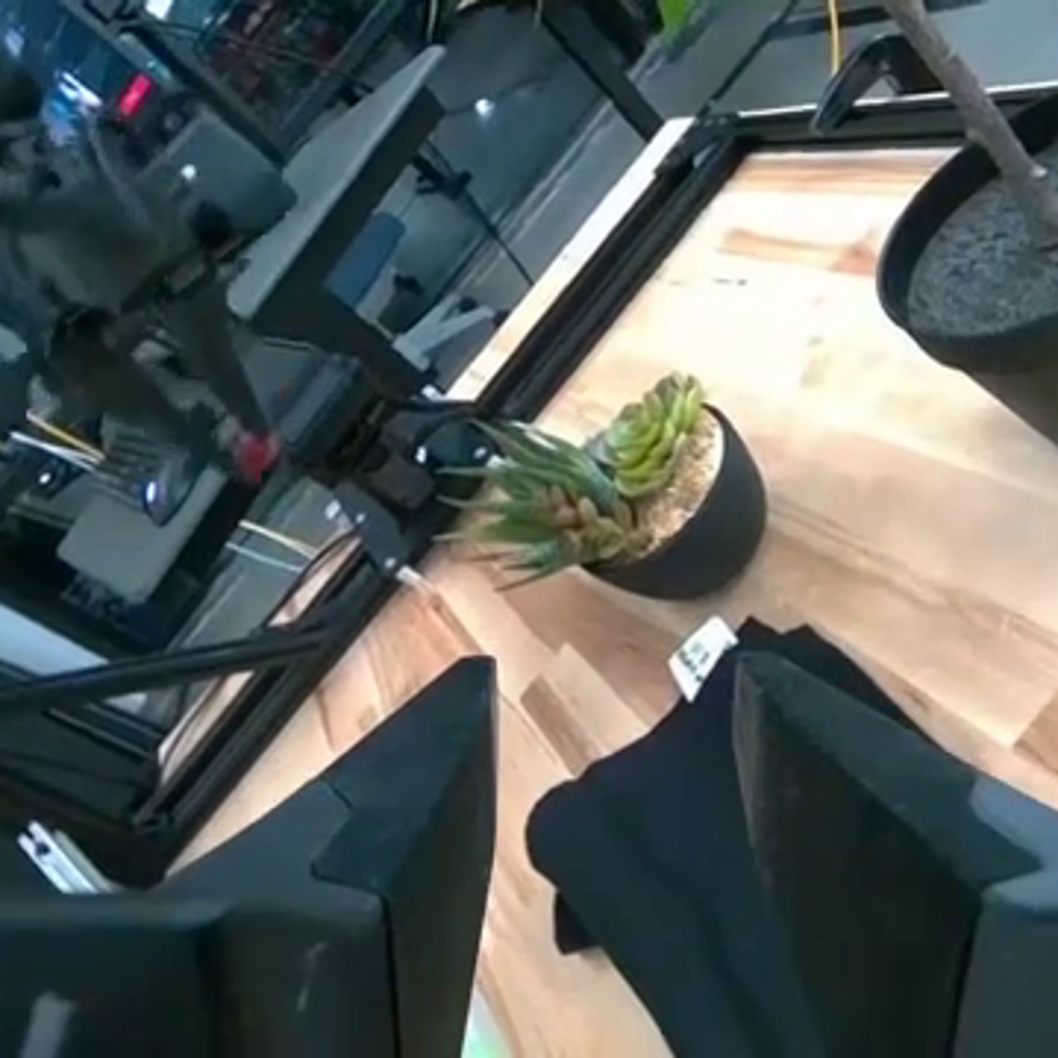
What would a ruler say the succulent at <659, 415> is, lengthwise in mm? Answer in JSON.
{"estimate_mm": 65}
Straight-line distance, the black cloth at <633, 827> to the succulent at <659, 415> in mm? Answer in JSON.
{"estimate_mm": 189}
